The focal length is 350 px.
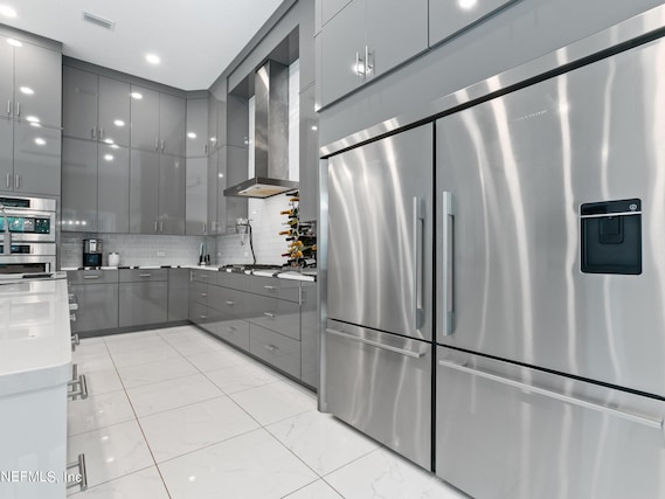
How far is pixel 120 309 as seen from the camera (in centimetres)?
428

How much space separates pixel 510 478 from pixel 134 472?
1640mm

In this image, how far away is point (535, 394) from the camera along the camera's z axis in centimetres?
125

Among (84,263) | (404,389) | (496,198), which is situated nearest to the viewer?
(496,198)

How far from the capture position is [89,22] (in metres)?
3.51

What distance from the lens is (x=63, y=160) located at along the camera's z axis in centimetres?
414

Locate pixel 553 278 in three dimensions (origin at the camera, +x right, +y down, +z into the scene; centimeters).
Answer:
(76, 10, 122)

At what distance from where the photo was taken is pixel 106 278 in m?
4.22

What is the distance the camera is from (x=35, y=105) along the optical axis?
3.77 metres

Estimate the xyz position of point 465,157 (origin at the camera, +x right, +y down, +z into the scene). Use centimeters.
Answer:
(56, -39, 148)

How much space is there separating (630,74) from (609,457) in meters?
1.16

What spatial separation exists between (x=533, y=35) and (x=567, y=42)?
0.44 ft

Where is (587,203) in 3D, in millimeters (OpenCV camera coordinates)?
(820, -147, 1142)

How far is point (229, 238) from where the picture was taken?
5.16m

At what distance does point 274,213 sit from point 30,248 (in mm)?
2606

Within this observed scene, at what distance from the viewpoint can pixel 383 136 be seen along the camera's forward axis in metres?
1.87

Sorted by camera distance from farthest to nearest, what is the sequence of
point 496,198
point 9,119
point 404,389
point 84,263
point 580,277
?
point 84,263 → point 9,119 → point 404,389 → point 496,198 → point 580,277

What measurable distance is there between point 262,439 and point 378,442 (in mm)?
639

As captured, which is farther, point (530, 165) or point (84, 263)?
point (84, 263)

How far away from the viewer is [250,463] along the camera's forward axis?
172cm

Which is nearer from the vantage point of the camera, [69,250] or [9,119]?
[9,119]

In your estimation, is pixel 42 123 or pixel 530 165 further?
pixel 42 123

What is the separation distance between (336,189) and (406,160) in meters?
0.53
